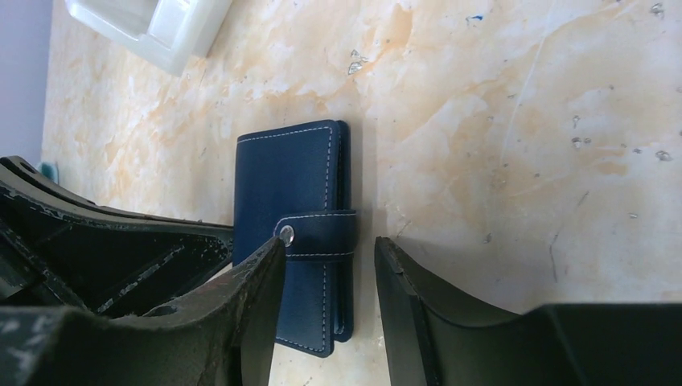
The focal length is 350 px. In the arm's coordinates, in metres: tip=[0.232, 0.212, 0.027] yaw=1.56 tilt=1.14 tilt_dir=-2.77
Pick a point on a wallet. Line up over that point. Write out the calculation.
Wallet: at (292, 173)
Spot straight below the gripper: (332, 243)
Error right in the image ≈ -0.025 m
Error up in the image ≈ 0.034 m
Image right, in the arm's axes = (cos(yaw), sin(yaw)) = (cos(1.56), sin(1.56)) = (0.011, 1.000)
Image up, in the arm's axes = (-sin(yaw), cos(yaw)) = (-1.000, 0.011)
Move = error right * image right + error up * image up = -0.025 * (0.011, 1.000) + 0.034 * (-1.000, 0.011) = (-0.034, -0.025) m
New position = tip + move = (0.232, 0.212) + (-0.034, -0.025) = (0.198, 0.187) m
Distance to move = sqrt((-0.034)^2 + (-0.025)^2) = 0.042 m
Lined up before moving (within 0.02 m)? 0.042 >= 0.02, so no
